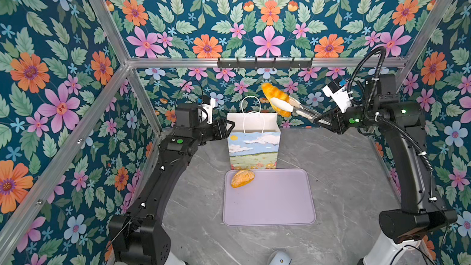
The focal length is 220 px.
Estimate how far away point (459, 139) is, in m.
0.734
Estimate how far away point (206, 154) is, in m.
1.136
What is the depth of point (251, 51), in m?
0.919
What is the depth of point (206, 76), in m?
1.022
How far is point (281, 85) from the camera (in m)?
1.056
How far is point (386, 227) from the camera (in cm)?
52.3
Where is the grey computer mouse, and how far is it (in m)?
(277, 262), 0.727 m
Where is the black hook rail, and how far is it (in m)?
(256, 64), 0.927 m
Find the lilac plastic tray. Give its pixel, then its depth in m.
(283, 196), 0.986 m
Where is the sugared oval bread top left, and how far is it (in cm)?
(240, 178), 97.9 cm
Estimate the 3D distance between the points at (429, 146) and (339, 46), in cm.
53.0
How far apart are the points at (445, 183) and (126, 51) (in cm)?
133.4
